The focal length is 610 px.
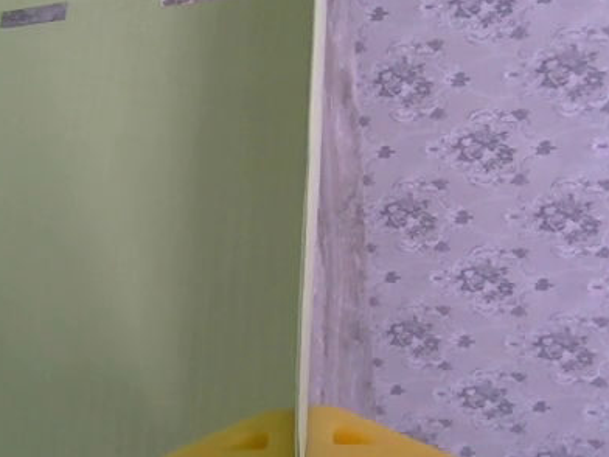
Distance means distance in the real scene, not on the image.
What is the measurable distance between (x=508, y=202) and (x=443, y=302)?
108 mm

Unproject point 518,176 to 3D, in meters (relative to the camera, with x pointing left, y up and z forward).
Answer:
(-0.175, 0.043, 0.500)

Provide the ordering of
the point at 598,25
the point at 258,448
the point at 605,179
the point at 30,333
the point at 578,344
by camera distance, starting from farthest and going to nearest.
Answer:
the point at 578,344 → the point at 605,179 → the point at 598,25 → the point at 30,333 → the point at 258,448

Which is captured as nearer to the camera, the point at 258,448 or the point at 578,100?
the point at 258,448

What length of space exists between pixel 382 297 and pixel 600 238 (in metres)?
0.192

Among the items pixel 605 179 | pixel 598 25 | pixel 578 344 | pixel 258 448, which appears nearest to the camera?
pixel 258 448

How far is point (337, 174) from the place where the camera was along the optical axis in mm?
454

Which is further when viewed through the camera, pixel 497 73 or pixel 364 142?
pixel 364 142

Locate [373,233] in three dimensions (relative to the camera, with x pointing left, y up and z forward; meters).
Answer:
(-0.063, -0.005, 0.556)

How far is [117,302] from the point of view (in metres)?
0.167

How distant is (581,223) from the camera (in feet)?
1.619

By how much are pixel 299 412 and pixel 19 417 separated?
0.409 ft

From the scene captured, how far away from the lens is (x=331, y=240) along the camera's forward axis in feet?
1.460

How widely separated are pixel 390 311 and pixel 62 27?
442 millimetres

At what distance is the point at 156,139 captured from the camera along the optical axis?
0.563 ft

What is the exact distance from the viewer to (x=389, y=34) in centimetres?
50.3

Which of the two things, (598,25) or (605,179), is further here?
(605,179)

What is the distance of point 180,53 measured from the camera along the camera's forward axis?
0.566 feet

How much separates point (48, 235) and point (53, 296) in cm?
1.8

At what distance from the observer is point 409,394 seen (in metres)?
0.591

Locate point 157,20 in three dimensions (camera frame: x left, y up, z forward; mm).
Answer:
(43, 61, 176)

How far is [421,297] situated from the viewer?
1.833ft

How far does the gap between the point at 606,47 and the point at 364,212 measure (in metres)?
0.232
